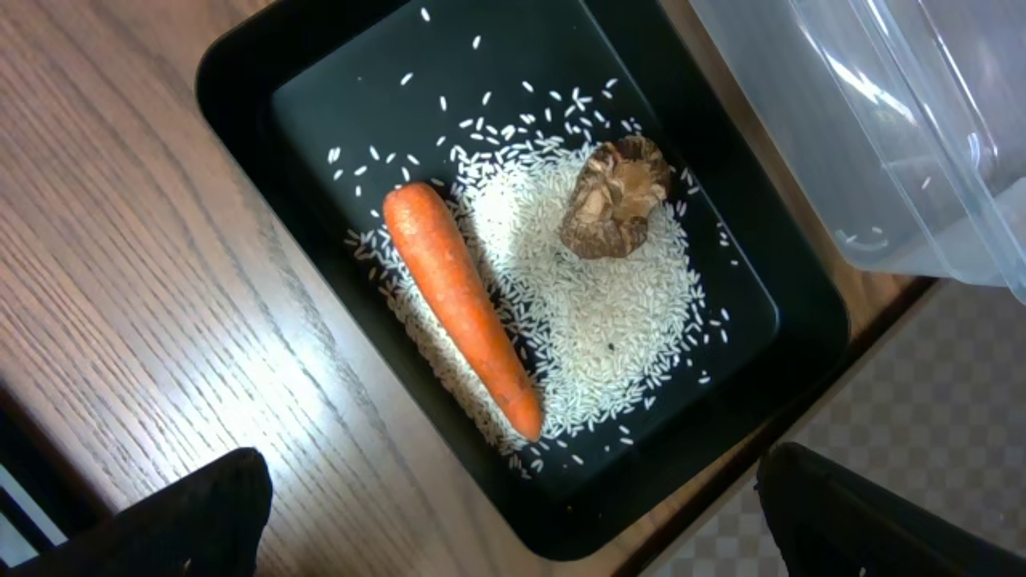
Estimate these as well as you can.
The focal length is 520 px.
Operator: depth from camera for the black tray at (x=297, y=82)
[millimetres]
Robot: About 245 mm.
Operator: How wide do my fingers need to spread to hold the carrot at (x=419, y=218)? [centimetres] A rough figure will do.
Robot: About 2 cm.
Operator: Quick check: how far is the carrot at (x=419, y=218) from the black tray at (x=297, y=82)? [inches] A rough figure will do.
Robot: About 4 in.
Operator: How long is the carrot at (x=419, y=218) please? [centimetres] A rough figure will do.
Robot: About 13 cm.
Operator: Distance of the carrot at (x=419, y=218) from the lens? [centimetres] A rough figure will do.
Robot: About 23 cm.
